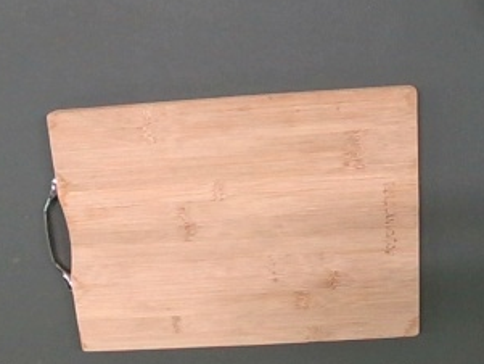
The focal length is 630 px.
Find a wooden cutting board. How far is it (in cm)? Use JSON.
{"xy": [238, 221], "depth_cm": 57.7}
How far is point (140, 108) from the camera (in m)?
0.559
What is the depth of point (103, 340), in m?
0.614
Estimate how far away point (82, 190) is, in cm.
57.8
